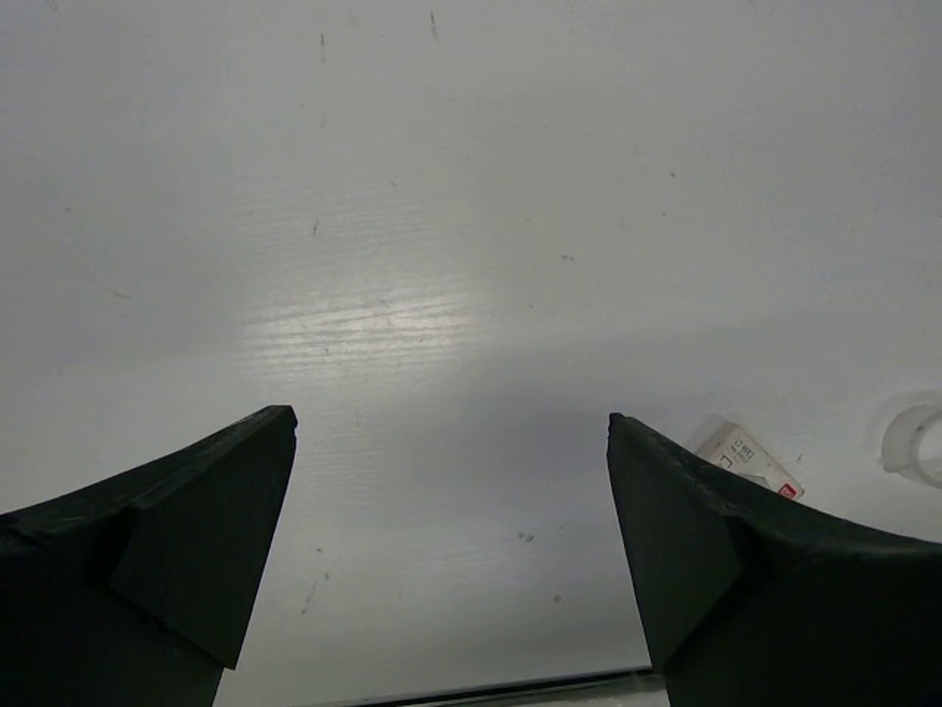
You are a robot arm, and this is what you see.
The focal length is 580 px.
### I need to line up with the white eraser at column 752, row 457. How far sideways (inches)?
6.3 inches right, more or less.

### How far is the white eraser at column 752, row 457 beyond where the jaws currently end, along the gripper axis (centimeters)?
The white eraser at column 752, row 457: 7.8 centimeters.

